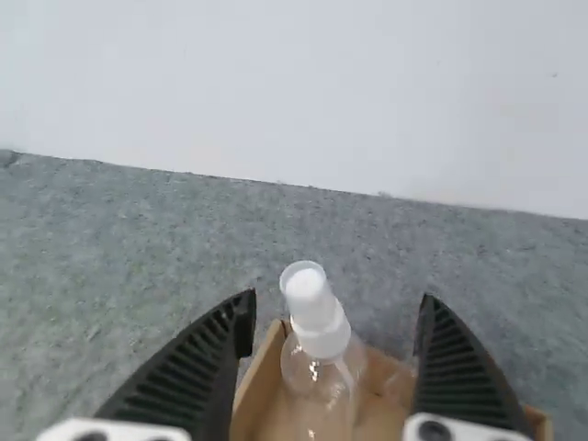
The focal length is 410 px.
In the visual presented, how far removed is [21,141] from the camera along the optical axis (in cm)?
54.3

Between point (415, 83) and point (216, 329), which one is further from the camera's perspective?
point (415, 83)

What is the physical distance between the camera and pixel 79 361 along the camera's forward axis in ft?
1.12

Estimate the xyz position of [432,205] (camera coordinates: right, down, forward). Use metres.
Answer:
(0.144, -0.018, 0.460)

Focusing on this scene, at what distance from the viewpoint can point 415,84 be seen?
38.7cm

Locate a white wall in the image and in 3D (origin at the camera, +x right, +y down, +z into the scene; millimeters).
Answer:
(277,74), at (-25, -143, 406)

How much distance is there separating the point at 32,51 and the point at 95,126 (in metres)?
0.10

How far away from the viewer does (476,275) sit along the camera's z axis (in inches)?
15.69

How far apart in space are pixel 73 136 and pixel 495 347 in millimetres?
521

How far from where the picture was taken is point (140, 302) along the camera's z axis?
0.38m

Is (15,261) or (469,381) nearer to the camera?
(469,381)

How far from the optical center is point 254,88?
42.3 cm

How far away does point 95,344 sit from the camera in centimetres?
35.3

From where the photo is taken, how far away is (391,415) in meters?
0.29

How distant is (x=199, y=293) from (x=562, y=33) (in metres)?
0.38

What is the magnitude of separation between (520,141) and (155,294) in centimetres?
38.1

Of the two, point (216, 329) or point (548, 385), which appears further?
point (548, 385)

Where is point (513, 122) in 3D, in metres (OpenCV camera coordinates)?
(0.200, -0.093, 0.394)
